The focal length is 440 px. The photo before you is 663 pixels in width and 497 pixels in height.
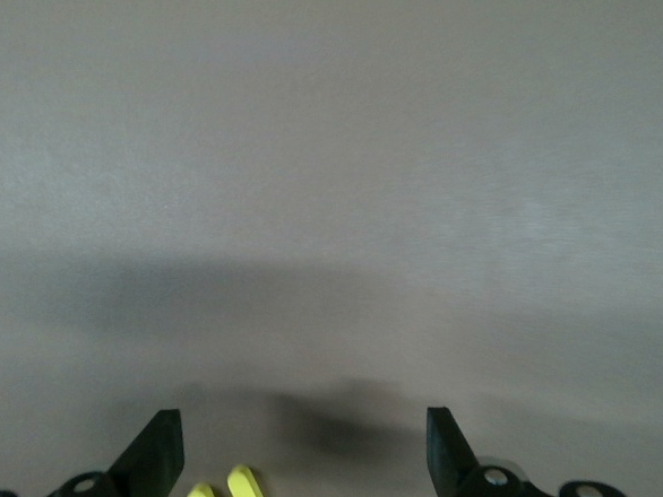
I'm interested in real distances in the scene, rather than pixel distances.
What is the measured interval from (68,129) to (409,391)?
19.3 cm

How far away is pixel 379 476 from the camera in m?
0.185

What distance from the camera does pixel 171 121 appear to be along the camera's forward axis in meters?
0.198

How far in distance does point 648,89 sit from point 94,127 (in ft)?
0.794

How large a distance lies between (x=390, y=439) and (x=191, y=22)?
0.673ft

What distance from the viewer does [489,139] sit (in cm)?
18.7

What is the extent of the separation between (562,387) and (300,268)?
12.2 cm

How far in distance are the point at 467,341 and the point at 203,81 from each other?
0.163 m

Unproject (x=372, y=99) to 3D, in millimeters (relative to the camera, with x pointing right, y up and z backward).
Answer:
(18, 65, -191)

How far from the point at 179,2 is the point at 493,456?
9.57 inches

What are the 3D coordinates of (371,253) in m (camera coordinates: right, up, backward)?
(0.017, -0.002, -0.189)

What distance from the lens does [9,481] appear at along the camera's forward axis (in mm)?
198

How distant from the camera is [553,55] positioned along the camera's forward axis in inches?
7.33

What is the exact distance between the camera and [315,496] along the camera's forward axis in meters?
0.187

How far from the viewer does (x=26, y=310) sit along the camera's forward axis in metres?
0.200

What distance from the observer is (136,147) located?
198 mm

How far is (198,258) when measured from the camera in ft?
0.638

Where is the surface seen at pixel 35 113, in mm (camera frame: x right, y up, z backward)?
(-137, 62, -202)
